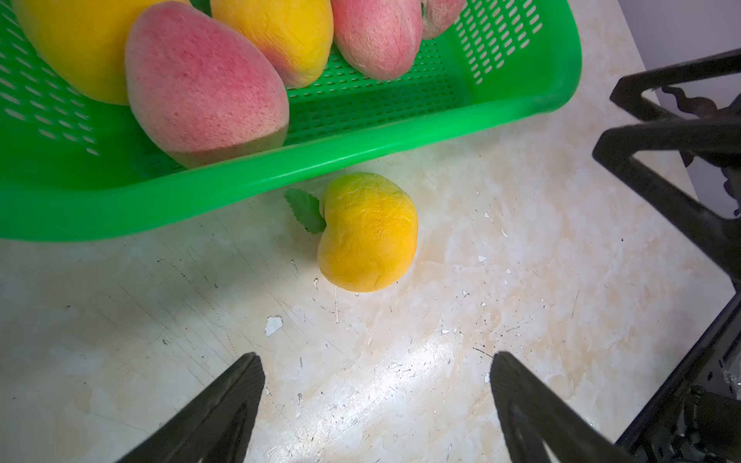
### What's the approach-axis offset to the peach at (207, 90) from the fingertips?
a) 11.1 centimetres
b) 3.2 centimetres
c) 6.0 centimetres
c) 6.0 centimetres

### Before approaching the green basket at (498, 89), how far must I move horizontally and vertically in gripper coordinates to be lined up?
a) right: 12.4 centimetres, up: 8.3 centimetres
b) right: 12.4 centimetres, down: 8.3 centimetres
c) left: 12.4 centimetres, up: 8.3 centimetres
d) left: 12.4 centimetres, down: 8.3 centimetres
a) right: 12.4 centimetres, up: 8.3 centimetres

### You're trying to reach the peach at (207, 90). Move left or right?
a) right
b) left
b) left

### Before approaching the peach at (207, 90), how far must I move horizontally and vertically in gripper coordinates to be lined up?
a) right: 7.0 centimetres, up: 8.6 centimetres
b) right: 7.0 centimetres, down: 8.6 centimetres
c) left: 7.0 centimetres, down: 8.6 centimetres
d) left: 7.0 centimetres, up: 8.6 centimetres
d) left: 7.0 centimetres, up: 8.6 centimetres

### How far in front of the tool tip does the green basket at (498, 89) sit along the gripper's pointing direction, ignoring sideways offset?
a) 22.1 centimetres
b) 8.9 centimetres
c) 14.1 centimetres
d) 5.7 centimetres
a) 22.1 centimetres

